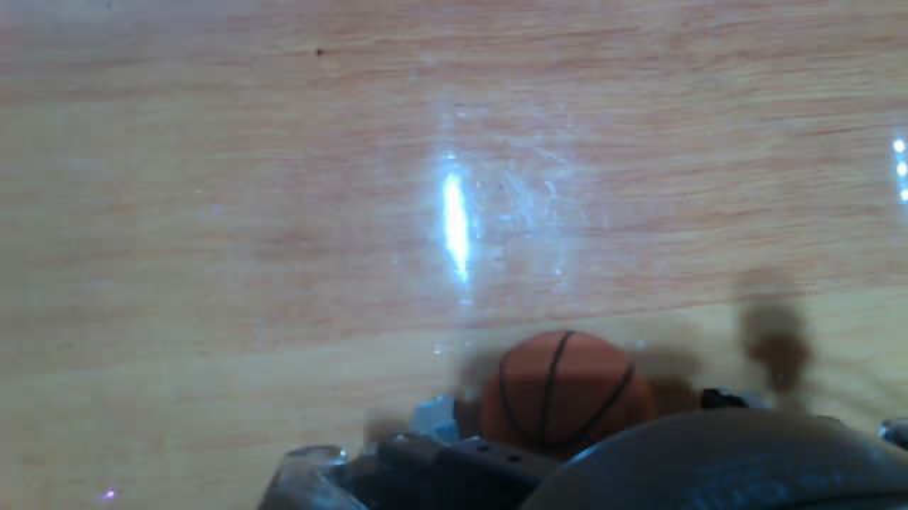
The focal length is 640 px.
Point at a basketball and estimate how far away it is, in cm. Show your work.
Position in the image: (565, 391)
Opposite edges: (481, 429), (628, 361)
Span in the image = √((628 − 481)² + (429 − 361)²) = 162 px
Actual span ≈ 5.5 cm
Depth = focal length × actual span ÷ span in the image = 640 × 5.5 ÷ 162 = 21.7 cm
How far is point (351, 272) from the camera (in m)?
0.265
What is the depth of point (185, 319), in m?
0.266
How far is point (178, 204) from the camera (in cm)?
26.9
